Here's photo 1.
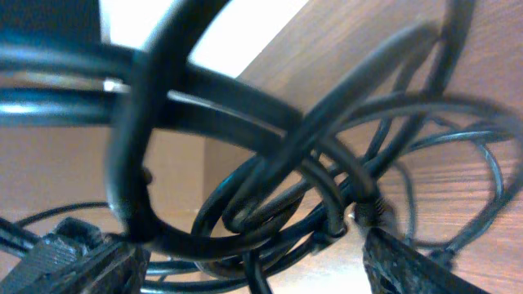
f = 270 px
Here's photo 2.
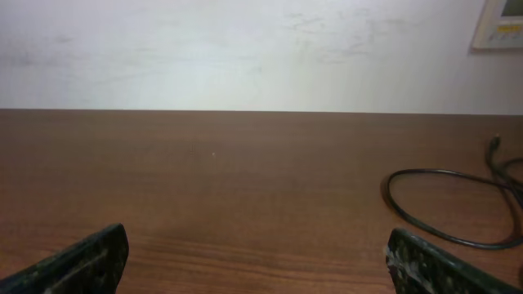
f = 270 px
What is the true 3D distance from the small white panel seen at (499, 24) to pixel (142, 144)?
about 70 centimeters
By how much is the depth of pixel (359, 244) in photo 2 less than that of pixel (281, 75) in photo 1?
32 centimeters
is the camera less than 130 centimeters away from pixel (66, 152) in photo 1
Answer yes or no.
yes
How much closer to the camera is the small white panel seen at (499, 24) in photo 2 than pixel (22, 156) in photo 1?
33 centimeters
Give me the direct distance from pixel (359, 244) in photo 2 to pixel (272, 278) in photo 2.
about 11 centimeters
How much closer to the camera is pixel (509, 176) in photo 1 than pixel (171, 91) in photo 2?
40 centimeters
